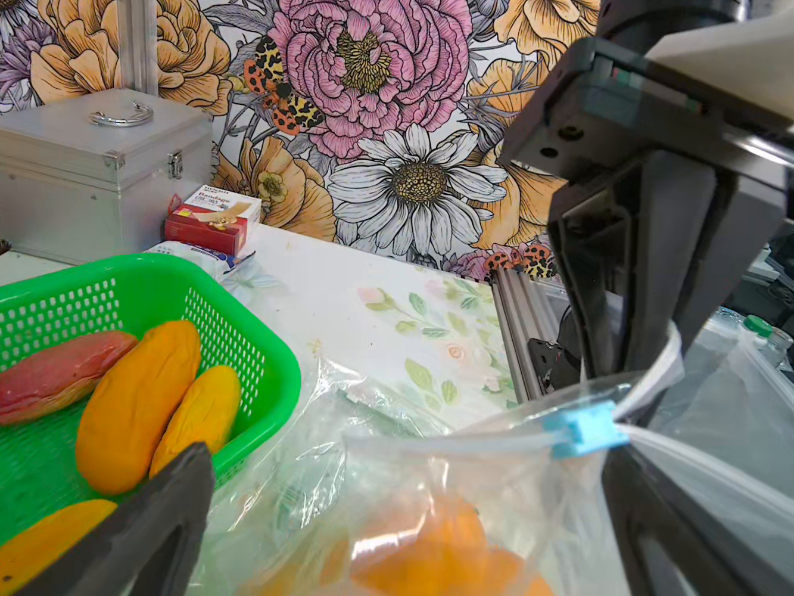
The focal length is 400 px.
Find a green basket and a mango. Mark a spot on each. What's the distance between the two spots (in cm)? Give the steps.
Green basket: pixel (6, 475), depth ≈ 32.5 cm
Mango: pixel (141, 390), depth ≈ 35.5 cm
Gap across the image ≈ 10.5 cm
Depth gap = 35.5 − 32.5 = 3.0 cm
Total distance = √(gap across the image² + depth gap²) = √(10.5² + 3.0²) = 10.9 cm
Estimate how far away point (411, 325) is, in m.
0.63
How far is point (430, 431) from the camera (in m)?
0.47
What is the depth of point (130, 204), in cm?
52.2
